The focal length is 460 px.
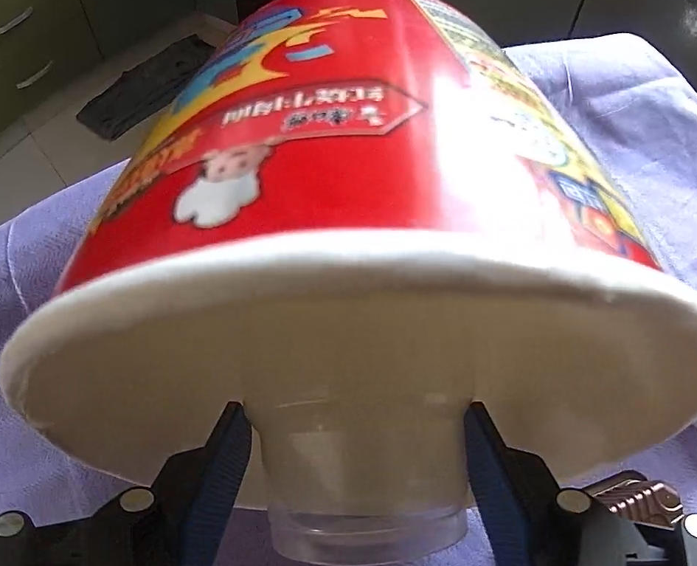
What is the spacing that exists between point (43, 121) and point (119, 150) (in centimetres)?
42.5

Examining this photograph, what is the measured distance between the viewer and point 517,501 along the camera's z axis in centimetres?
7.1

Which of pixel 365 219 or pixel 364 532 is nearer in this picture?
pixel 365 219

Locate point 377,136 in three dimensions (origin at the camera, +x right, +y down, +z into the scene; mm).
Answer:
(4, -19, 58)

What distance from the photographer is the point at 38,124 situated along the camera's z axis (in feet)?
4.114

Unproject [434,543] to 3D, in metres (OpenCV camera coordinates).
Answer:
(0.022, 0.065, 0.099)

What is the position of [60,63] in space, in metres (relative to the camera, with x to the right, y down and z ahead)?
(-0.964, -0.744, 1.169)

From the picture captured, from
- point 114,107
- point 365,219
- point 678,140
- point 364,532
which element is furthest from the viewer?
point 114,107

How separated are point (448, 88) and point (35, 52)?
1594 millimetres

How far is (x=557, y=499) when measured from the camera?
69 mm

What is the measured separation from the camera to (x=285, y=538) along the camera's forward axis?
10.1cm

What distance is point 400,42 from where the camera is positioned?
80mm

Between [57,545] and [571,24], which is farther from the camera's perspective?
[571,24]

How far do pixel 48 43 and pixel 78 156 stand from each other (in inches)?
16.58

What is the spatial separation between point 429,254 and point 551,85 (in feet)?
0.825

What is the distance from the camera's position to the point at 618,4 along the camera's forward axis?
0.548 meters

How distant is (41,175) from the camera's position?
1.155 metres

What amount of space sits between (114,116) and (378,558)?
1.524 meters

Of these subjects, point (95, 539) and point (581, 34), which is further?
point (581, 34)

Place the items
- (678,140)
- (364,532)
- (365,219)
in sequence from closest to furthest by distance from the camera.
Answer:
(365,219), (364,532), (678,140)

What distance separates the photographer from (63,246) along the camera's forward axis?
173 millimetres

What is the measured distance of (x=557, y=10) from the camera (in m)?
0.642

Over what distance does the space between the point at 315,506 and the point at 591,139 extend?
0.787 ft
